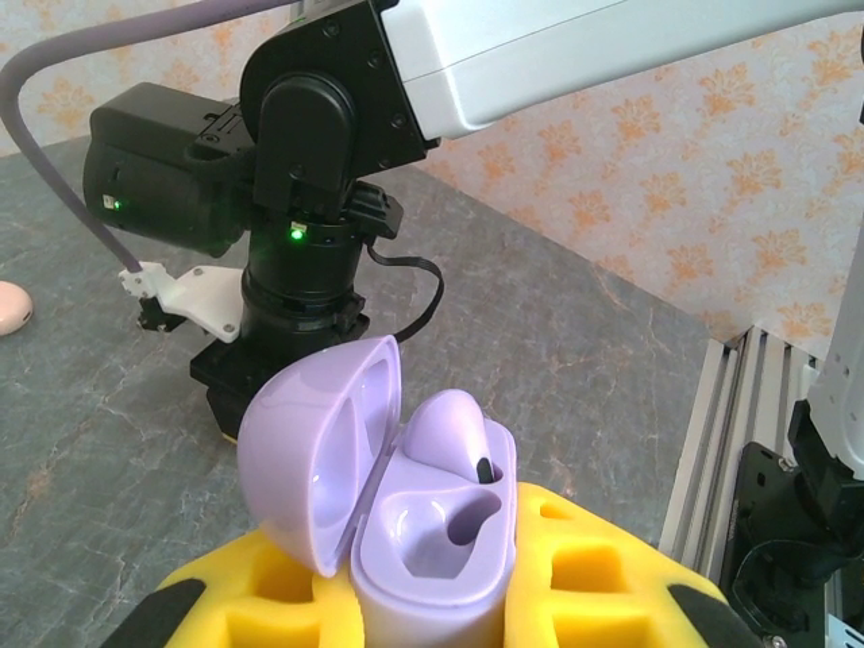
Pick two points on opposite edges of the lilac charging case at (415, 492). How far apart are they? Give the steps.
Physical span ≈ 3.8 cm
Endpoints: (243, 492), (516, 492)
Span in pixels = 516 − 243 = 273 px
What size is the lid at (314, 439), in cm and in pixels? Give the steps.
Physical span ≈ 3.0 cm
Endpoints: (273, 539), (355, 342)
Span in pixels = √((355 − 273)² + (539 − 342)²) = 213 px
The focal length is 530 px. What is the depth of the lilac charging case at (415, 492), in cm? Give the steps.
Depth = focal length × physical span / span in pixels = 530 × 3.8 / 273 = 7.4 cm
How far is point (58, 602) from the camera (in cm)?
28.0
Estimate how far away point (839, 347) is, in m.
0.29
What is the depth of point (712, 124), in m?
0.57
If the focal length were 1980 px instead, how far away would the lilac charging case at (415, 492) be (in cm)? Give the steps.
Depth = focal length × physical span / span in pixels = 1980 × 3.8 / 273 = 27.6 cm
